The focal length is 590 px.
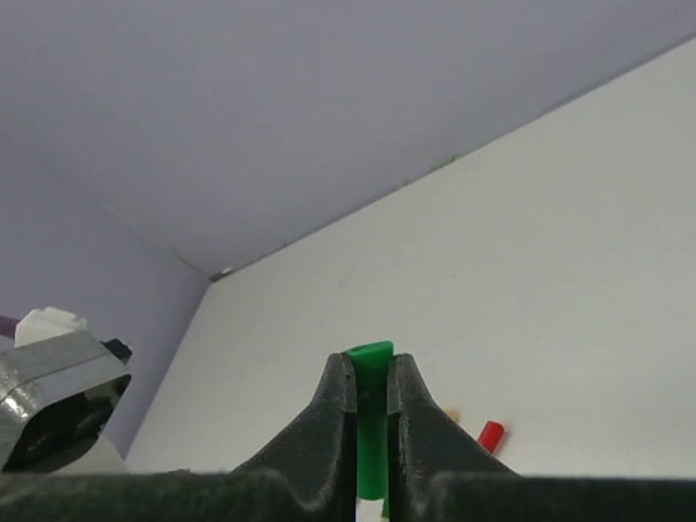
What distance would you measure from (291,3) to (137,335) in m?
0.54

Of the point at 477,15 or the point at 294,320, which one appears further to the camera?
the point at 294,320

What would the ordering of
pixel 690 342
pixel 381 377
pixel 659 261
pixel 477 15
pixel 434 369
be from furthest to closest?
pixel 477 15, pixel 434 369, pixel 659 261, pixel 690 342, pixel 381 377

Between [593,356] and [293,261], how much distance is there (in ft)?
1.64

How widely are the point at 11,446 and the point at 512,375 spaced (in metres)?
0.32

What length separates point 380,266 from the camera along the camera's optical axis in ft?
2.04

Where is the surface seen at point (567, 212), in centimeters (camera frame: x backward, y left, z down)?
(-46.2, -17.4, -3.8)

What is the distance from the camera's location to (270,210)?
0.84 metres

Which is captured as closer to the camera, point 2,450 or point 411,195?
point 2,450

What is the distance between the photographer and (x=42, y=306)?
823 mm

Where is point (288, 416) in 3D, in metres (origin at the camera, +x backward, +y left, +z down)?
(-0.570, 0.058, 0.152)

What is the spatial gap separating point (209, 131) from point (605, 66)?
46.5 centimetres

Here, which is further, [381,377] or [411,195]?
[411,195]

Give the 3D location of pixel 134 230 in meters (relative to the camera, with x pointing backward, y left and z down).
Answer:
(-0.952, 0.337, -0.047)

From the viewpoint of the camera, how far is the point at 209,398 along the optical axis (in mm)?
725

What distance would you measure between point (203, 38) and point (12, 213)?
1.292ft

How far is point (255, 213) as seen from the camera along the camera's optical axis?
0.86 metres

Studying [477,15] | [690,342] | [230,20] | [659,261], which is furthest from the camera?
[230,20]

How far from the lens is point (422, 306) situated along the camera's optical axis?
0.52 m

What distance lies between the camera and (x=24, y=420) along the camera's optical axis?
157 millimetres

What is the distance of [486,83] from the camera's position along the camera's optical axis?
603 millimetres

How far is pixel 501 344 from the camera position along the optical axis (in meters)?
0.42

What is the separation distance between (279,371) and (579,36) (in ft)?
1.45
